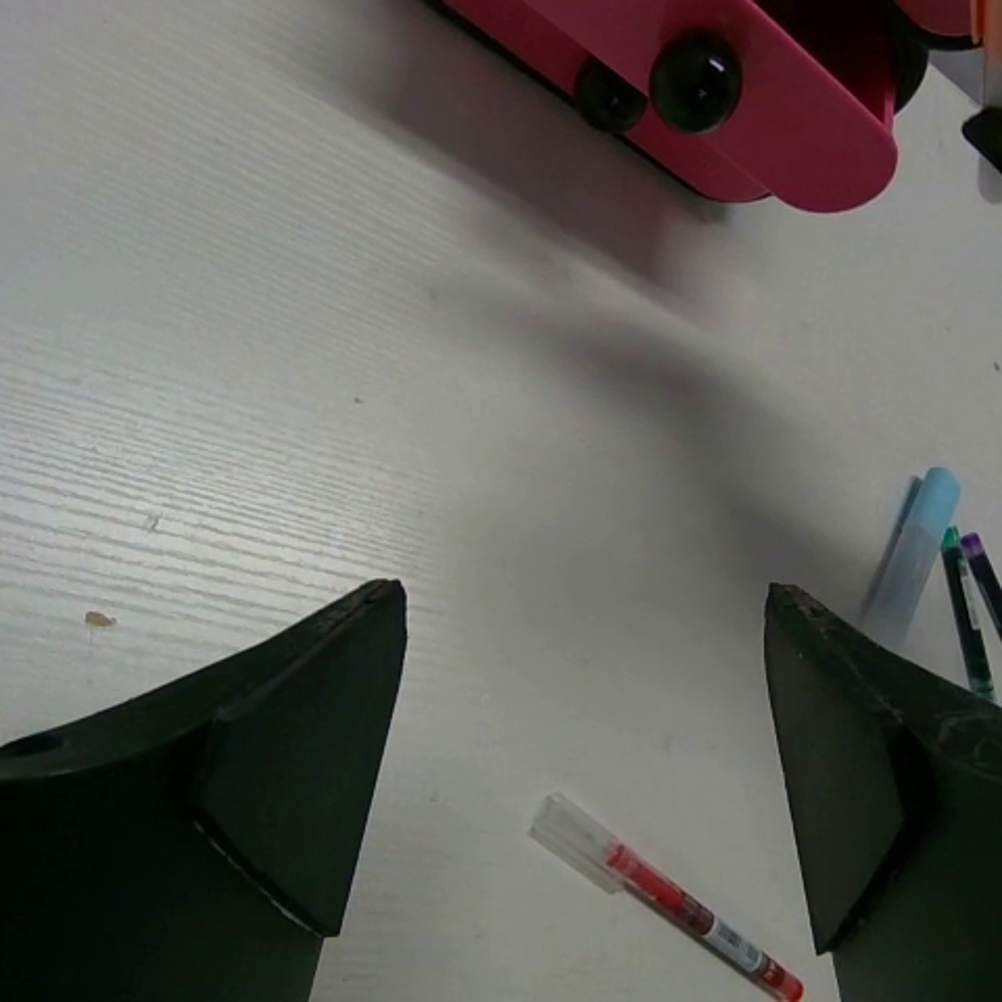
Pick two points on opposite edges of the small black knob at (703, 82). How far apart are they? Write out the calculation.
Real size ≈ 2.8 cm
Opposite edges: (652, 90), (739, 78)
Apparent size = sqrt((739 - 652)^2 + (90 - 78)^2) = 88 px
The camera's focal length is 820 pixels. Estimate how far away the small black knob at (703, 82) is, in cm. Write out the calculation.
Depth = focal length * real size / apparent size = 820 * 2.8 / 88 = 26.1 cm
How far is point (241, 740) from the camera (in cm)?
8.6
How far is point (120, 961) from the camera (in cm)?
6.9
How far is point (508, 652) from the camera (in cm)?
28.9
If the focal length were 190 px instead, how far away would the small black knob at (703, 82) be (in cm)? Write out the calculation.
Depth = focal length * real size / apparent size = 190 * 2.8 / 88 = 6.0 cm
